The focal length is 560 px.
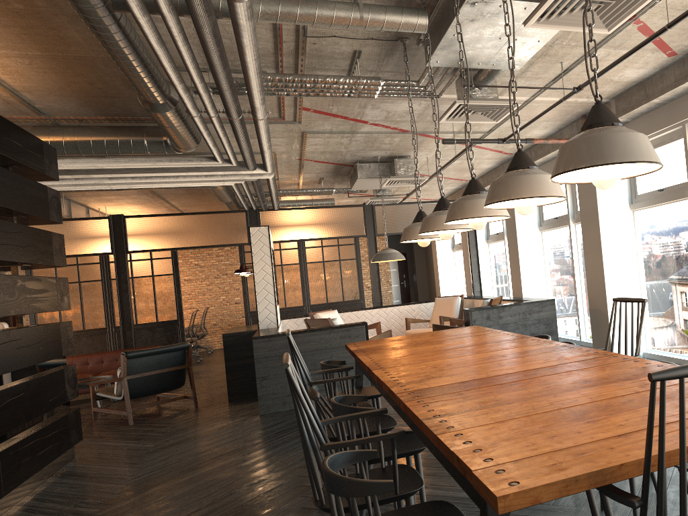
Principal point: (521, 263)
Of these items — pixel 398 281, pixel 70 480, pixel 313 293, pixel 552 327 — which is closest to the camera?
pixel 70 480

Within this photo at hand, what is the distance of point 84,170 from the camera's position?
584cm

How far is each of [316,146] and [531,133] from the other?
9.35ft

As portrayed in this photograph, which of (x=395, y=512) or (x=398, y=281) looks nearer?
(x=395, y=512)

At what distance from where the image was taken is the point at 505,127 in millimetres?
7286

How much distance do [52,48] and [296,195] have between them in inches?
227

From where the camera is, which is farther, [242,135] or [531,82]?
[531,82]

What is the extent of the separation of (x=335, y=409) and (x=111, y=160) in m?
4.78

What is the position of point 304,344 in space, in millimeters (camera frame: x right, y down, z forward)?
(-2343, 874, 6055)

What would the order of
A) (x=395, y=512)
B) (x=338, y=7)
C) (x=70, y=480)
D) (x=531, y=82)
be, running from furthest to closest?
(x=531, y=82) → (x=70, y=480) → (x=338, y=7) → (x=395, y=512)

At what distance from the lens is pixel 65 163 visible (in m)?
5.51

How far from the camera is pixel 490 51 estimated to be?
4.06 m

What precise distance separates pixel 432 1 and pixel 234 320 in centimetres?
1239

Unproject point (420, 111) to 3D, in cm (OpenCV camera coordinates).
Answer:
(-111, -168, 617)

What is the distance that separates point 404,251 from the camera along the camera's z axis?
18.0m

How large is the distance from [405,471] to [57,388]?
393cm

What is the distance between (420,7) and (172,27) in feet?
4.97

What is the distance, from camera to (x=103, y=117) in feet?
17.4

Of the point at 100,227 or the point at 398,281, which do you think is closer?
the point at 100,227

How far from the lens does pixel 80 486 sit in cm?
409

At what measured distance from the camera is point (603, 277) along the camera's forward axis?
22.5 feet

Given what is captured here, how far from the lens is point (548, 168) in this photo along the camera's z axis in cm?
882

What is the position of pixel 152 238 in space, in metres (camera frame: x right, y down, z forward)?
(-6.04, -0.42, 9.14)
